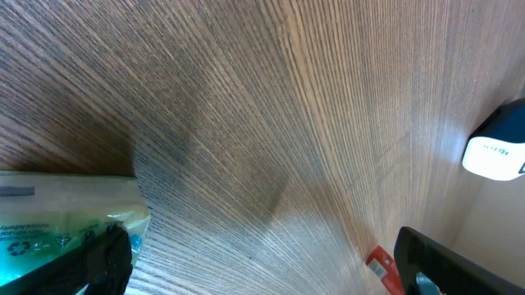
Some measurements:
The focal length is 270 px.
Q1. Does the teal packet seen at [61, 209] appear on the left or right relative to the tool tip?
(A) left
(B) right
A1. (A)

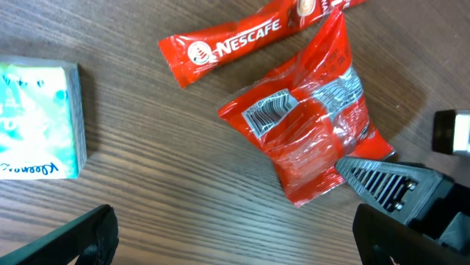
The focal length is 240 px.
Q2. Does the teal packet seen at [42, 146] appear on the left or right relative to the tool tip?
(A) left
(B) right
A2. (A)

